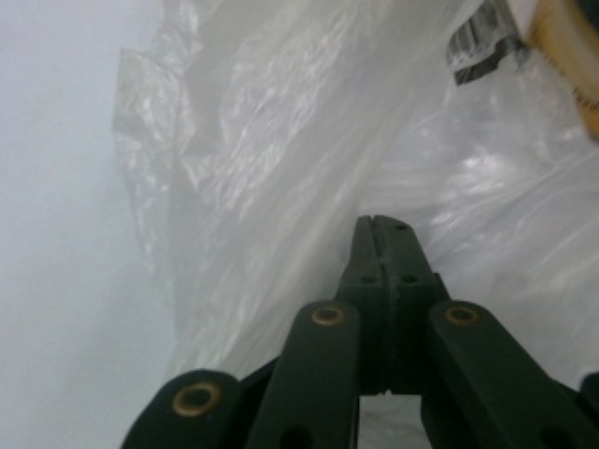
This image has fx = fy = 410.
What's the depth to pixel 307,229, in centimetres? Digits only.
11.0

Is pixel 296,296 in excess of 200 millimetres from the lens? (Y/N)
N.

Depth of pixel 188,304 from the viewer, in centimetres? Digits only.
11.0

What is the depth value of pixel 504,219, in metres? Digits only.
0.096

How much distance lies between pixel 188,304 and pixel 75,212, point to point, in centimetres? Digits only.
6.5

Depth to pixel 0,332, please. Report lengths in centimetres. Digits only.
14.0

